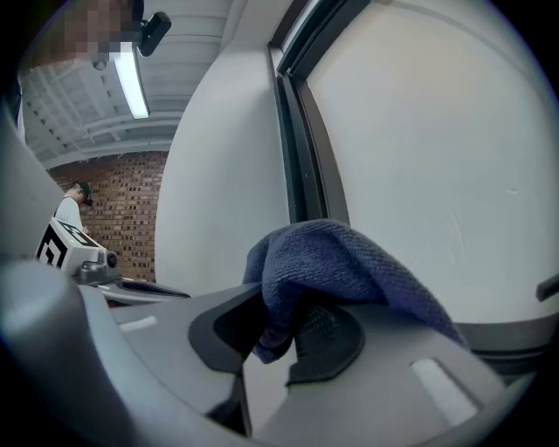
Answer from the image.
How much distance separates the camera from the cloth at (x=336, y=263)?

Around 7.6 centimeters

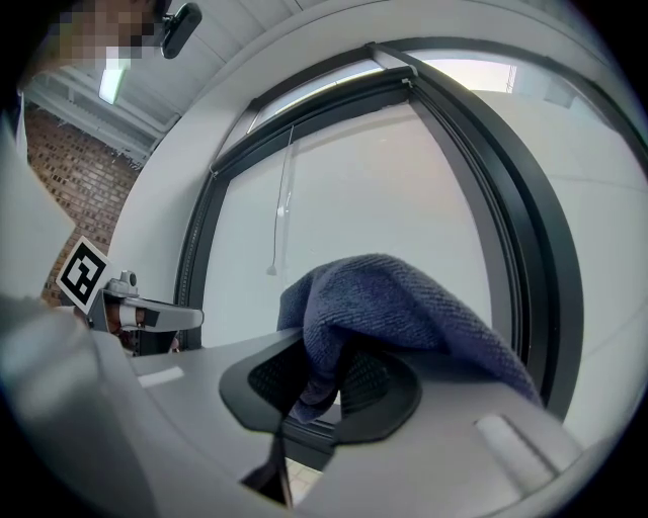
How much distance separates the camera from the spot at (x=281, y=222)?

Around 38.4 centimeters

